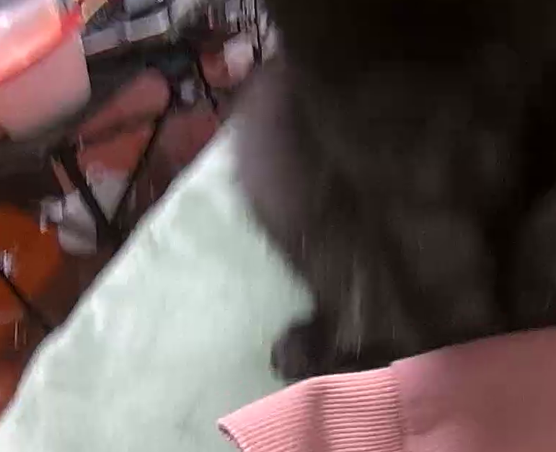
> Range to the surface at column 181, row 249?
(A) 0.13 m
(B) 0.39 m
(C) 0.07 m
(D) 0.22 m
B
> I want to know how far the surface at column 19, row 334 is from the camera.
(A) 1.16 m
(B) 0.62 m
A
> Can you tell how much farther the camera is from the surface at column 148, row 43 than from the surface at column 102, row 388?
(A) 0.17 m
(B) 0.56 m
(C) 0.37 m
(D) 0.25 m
C
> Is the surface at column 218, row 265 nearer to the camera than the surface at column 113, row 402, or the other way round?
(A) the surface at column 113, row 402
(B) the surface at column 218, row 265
A
